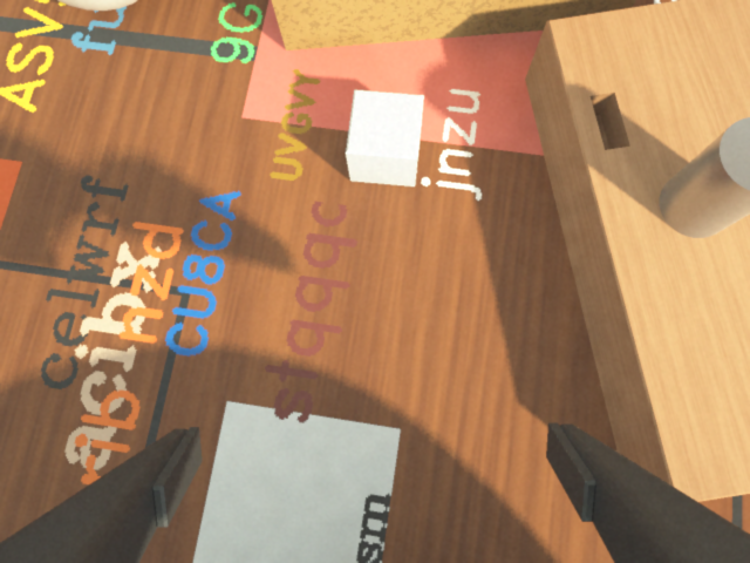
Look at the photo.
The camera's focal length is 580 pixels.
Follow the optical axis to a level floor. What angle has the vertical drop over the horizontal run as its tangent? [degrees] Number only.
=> 76
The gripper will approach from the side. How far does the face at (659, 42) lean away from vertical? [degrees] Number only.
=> 90
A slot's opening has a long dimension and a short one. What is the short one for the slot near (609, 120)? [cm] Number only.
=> 0.8
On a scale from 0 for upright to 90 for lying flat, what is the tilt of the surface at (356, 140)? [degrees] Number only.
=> 90
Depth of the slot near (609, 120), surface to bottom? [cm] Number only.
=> 1.3
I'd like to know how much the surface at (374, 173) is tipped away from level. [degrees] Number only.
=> 90
